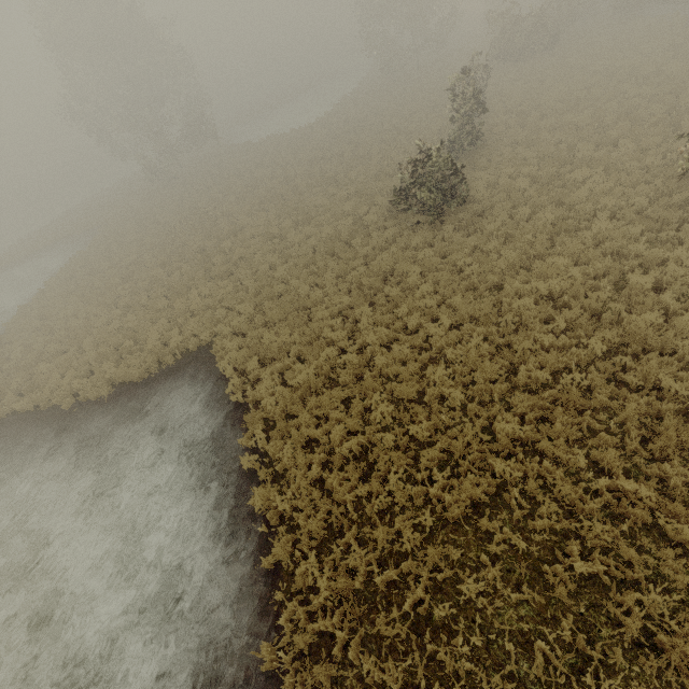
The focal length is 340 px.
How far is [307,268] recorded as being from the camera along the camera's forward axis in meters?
15.9

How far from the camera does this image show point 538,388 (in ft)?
27.2

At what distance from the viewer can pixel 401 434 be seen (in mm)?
8273

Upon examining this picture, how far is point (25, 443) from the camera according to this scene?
13.4 metres

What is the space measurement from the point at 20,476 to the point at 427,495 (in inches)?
556

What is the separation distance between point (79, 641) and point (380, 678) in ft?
23.1

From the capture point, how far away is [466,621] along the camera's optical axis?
5762 mm

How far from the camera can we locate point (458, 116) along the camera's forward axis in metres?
15.9

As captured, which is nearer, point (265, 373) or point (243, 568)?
point (243, 568)

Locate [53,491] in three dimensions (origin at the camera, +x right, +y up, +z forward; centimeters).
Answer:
(-944, -477, 1117)

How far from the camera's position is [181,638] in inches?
278

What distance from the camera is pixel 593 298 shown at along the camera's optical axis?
9234 mm

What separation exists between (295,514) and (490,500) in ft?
13.7

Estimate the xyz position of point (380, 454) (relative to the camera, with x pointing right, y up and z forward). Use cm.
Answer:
(84, -257, 803)

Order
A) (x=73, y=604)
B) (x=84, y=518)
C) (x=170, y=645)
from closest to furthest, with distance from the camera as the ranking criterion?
(x=170, y=645), (x=73, y=604), (x=84, y=518)

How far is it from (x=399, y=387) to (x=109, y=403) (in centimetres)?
1156

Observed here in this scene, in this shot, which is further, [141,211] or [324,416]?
[141,211]

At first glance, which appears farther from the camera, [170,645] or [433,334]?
[433,334]

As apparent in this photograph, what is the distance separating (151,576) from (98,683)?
1.87 metres

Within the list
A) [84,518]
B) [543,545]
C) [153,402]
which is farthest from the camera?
[153,402]

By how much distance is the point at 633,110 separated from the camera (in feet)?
53.7
